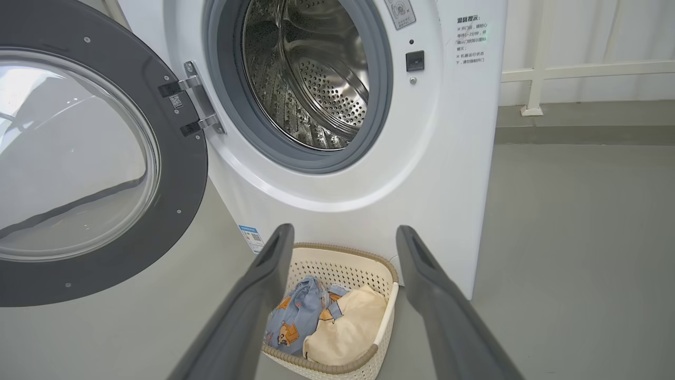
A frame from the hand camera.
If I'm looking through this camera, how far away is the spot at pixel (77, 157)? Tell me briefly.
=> Roughly 39.2 cm.
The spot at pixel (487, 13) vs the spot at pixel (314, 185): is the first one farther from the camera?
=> no
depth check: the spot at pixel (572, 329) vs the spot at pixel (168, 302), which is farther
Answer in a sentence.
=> The spot at pixel (168, 302), it's more distant.
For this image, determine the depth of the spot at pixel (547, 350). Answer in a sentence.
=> It's roughly 40.3 cm from the lens.
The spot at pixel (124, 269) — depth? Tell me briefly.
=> About 44.8 cm from the camera.
